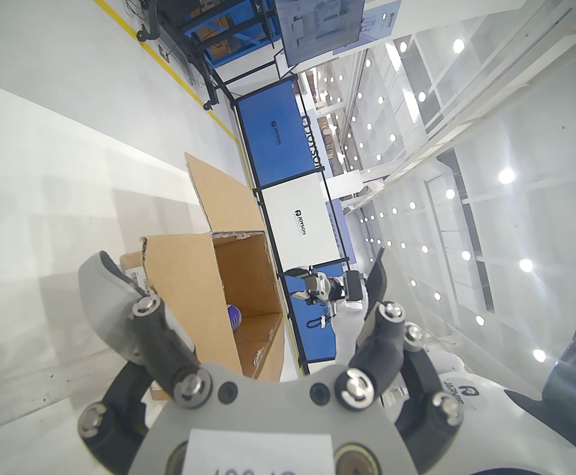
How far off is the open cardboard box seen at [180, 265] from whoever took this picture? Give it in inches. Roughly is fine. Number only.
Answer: 9
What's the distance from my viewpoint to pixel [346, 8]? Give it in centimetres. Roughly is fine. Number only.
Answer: 179
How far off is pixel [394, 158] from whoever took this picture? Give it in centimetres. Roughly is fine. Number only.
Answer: 561
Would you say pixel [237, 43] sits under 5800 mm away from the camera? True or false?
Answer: true
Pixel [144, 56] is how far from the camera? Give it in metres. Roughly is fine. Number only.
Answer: 1.53
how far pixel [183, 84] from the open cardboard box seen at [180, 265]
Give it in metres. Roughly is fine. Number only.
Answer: 2.55
